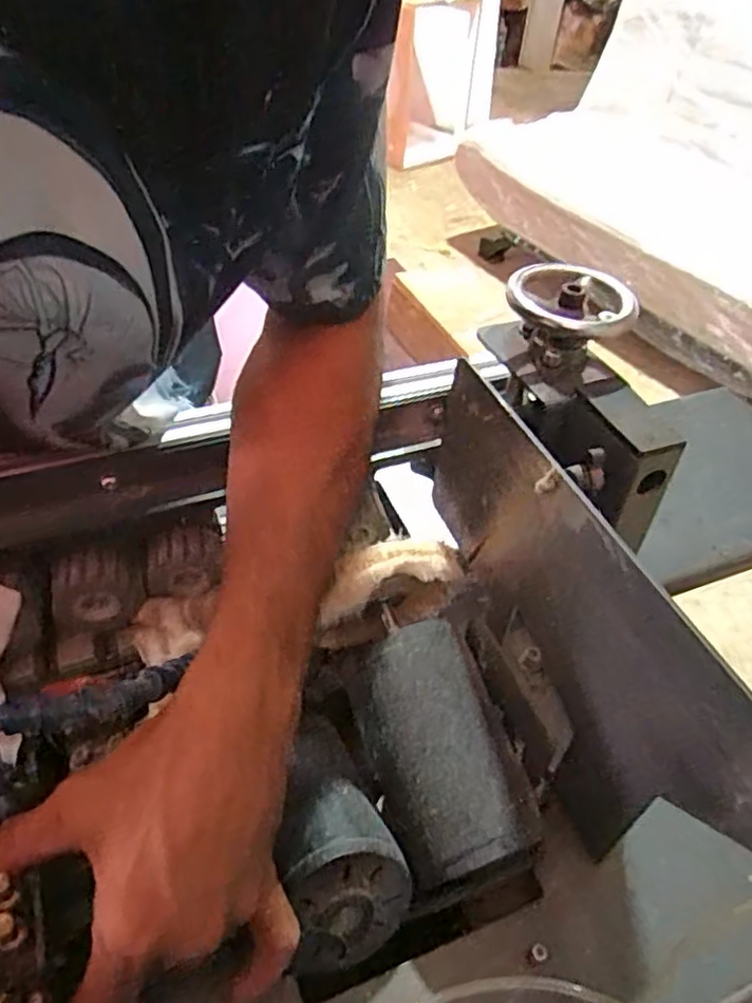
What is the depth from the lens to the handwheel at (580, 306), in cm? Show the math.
Edge pixels: (505, 292), (639, 309)
Physical span across the line of sight: about 7.6 cm
Apparent span = sqrt((639 - 505)^2 + (309 - 292)^2) = 135 px
Focal length: about 700 px
Distance = focal length * physical span / apparent span = 700 * 7.6 / 135 = 39.4 cm
